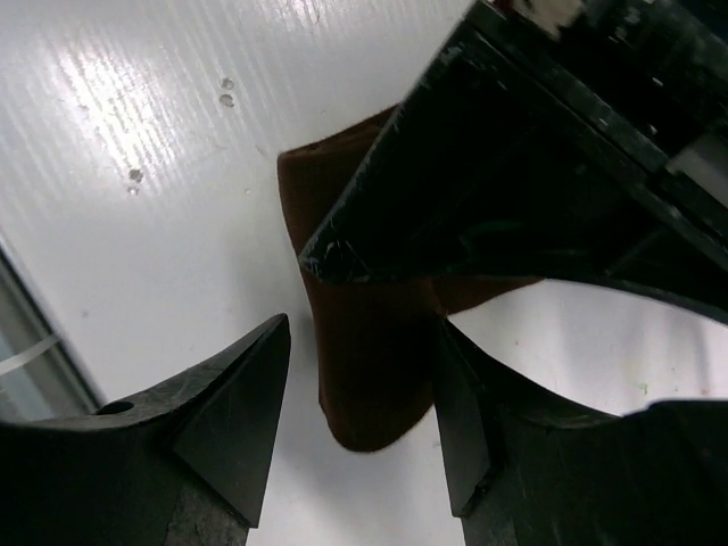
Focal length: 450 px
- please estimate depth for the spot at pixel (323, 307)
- Depth: 153 millimetres.
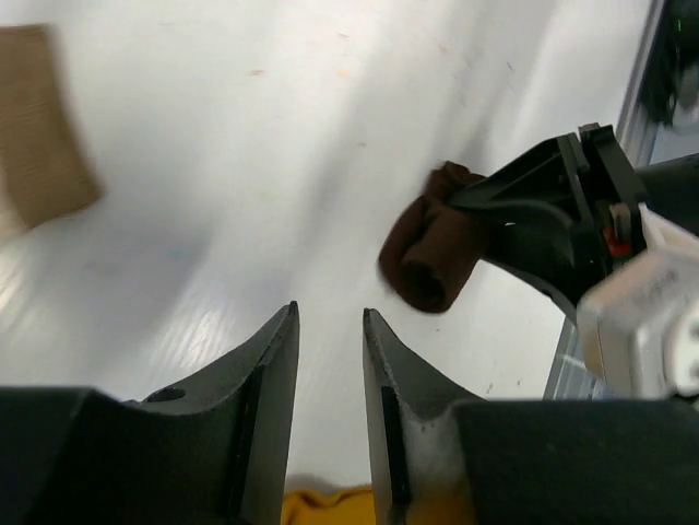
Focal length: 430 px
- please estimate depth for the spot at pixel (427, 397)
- Depth: 74 millimetres.
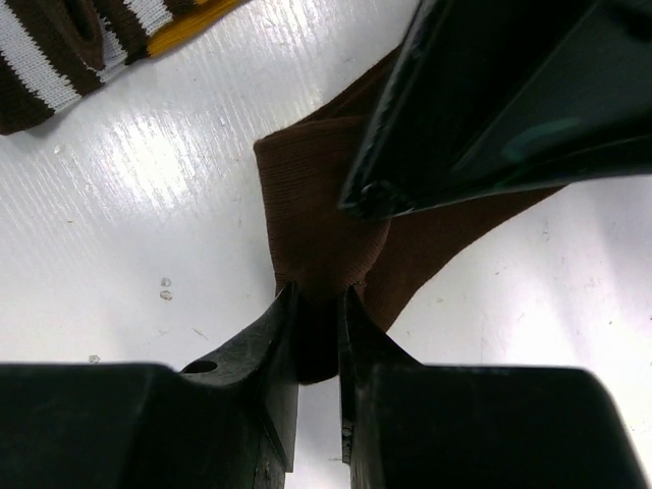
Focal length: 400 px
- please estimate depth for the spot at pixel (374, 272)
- Depth: 158 millimetres.
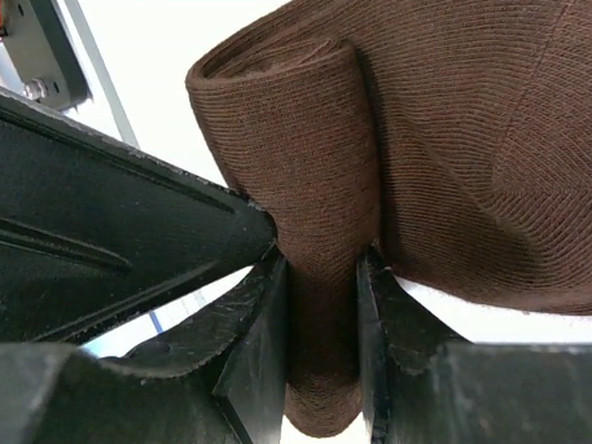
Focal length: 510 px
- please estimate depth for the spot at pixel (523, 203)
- Depth: 96 millimetres.
